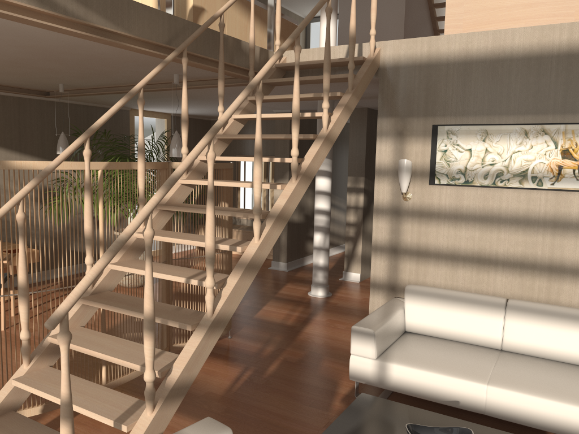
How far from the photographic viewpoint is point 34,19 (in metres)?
2.72

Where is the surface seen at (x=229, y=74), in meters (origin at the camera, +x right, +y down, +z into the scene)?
(-0.51, -1.23, 4.32)

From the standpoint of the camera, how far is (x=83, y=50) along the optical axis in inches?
151

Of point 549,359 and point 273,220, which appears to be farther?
point 549,359

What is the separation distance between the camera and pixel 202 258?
838 centimetres

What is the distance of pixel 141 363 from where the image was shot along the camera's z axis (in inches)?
97.0

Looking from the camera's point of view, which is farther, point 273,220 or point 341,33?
point 341,33

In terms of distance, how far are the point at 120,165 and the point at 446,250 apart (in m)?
2.62

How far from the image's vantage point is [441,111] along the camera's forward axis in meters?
4.06

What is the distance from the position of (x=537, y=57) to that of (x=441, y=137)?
876 millimetres

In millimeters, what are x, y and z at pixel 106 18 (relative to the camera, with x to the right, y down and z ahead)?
(-1141, -1236, 3127)

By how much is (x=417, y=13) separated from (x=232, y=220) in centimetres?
568

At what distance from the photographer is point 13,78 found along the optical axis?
5423 millimetres

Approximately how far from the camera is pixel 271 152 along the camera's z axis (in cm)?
881

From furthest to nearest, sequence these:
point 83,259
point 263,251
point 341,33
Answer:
point 341,33, point 83,259, point 263,251

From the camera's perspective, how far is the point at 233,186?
3.35 metres

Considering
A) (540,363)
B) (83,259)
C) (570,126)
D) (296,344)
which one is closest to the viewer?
(540,363)

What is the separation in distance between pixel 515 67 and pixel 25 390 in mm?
3881

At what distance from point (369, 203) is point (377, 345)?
392 centimetres

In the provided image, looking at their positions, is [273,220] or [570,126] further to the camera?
[570,126]

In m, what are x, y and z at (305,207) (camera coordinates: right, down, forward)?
(0.26, -0.16, 7.98)

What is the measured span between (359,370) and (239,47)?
281 cm

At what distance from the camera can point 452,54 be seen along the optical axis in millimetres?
3976
